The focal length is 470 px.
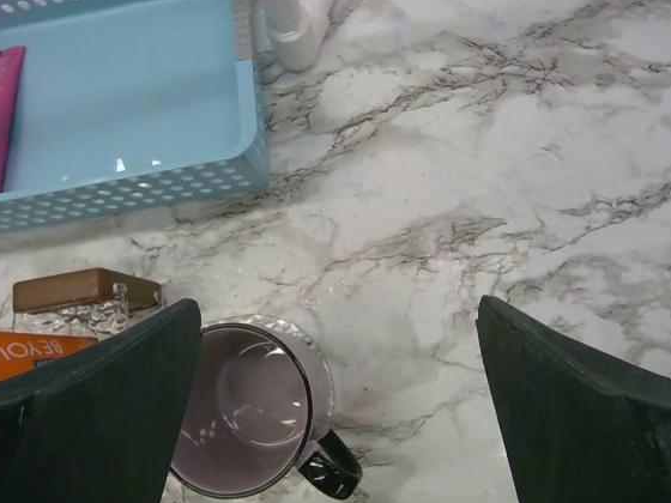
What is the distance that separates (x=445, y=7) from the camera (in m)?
0.38

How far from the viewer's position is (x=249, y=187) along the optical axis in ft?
1.18

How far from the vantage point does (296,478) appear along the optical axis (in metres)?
0.32

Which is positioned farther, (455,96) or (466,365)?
(455,96)

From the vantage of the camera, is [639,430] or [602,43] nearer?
[639,430]

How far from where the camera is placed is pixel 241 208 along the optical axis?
369 millimetres

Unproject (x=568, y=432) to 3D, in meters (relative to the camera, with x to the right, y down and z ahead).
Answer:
(0.043, 0.033, 0.084)

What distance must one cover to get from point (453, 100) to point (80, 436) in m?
0.34

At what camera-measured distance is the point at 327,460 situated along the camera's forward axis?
0.25 m

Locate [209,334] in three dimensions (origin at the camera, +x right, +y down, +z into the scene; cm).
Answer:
(-6.9, 4.6, 26.2)

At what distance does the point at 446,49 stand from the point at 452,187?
0.382 ft

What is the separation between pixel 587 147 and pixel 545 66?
0.07 metres

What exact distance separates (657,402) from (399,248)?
0.931ft

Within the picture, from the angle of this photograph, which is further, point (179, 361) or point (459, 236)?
point (459, 236)

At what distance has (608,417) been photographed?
0.229 ft

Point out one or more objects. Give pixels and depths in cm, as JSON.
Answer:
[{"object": "toothpaste", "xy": [24, 355], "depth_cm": 25.1}]

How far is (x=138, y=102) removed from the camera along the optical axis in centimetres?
39.9

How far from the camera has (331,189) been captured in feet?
1.19
